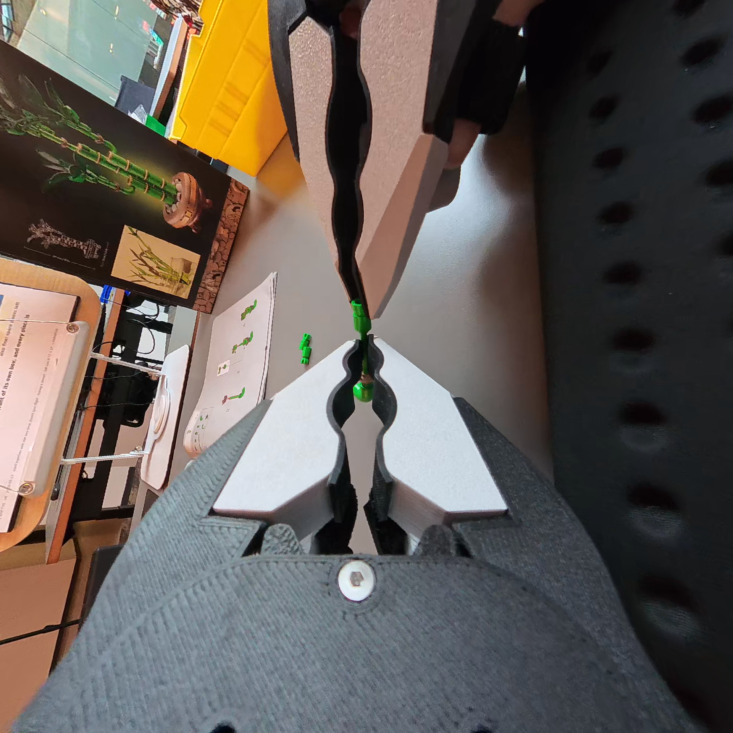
the point at (143, 94) camera depth:
2.499 m
deeper object, the point at (110, 184) vs the point at (543, 404):
the point at (110, 184)
distance camera to the point at (682, 140):
0.090 m
camera depth of the point at (208, 492):
0.068 m
the point at (42, 328) camera depth:
0.382 m
lens-to-point at (453, 490) distance:
0.068 m
